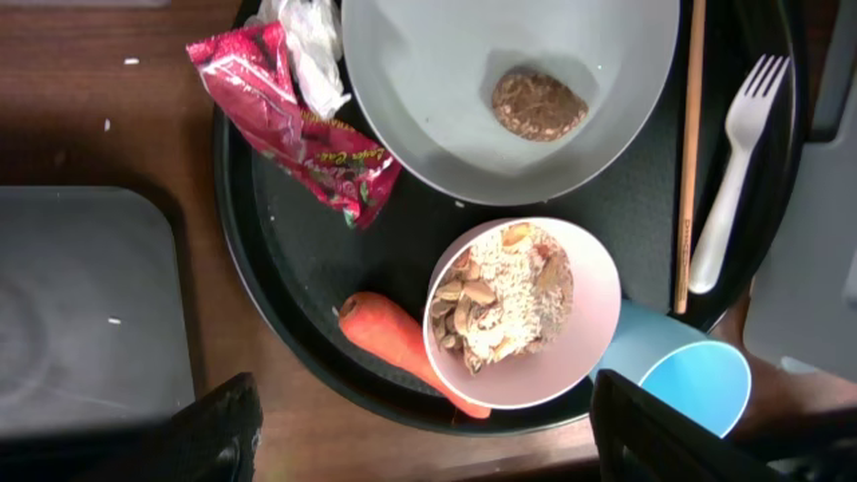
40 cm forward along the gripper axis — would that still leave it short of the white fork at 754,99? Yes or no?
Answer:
No.
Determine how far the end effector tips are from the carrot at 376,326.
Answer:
Roughly 15.6 cm.
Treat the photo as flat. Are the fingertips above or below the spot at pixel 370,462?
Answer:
Above.
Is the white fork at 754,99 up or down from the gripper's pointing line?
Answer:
Up.
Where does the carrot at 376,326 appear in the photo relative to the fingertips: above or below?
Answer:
Above.
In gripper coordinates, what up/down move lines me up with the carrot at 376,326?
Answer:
Down 8.1 cm.
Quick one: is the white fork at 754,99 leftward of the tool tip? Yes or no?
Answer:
No.
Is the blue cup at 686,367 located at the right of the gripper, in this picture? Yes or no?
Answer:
Yes.
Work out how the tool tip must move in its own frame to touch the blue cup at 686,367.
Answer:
Right 16.6 cm, then down 12.5 cm, then forward 14.5 cm.
